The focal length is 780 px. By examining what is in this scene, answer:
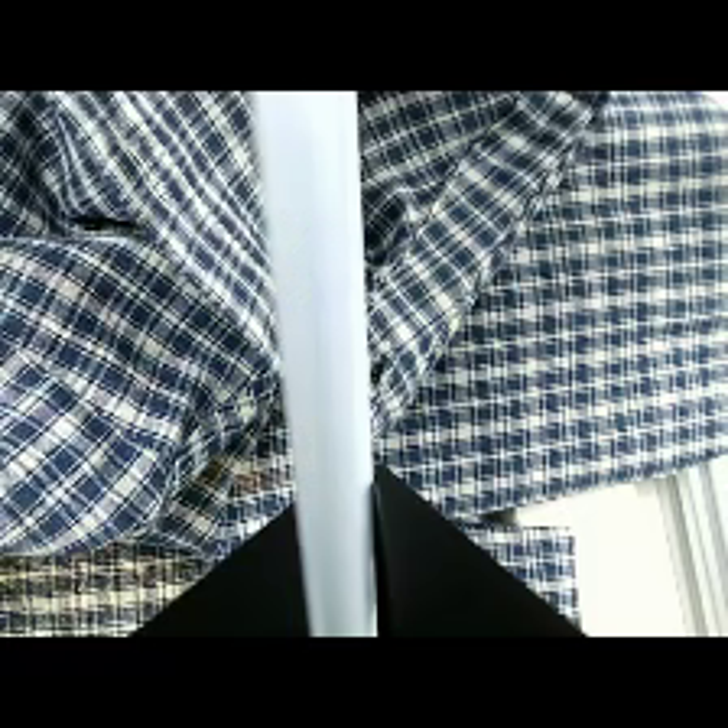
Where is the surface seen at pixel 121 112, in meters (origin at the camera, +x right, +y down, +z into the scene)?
(-0.065, -0.080, 0.234)

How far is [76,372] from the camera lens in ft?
0.67

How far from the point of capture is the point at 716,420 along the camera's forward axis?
0.30 meters

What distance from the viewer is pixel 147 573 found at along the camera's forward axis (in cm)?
26.2

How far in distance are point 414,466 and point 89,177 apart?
5.87 inches

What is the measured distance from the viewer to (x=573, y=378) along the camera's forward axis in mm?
294

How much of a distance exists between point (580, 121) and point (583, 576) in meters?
0.17

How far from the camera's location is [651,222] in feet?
0.98

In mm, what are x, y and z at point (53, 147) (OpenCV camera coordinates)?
(-88, -71, 241)

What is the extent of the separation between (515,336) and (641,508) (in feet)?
0.30

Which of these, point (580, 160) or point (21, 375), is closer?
point (21, 375)

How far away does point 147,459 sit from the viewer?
0.20 m

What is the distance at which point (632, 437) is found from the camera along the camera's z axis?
29.9cm

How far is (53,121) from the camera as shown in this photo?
24.0cm

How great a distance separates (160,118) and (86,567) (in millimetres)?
145

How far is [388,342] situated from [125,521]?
8.4 cm

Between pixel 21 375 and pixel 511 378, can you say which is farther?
pixel 511 378

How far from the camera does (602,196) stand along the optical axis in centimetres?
29.5

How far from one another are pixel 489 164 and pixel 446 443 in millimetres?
101

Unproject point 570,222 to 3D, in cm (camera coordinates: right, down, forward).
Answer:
(8.6, -5.8, 29.2)
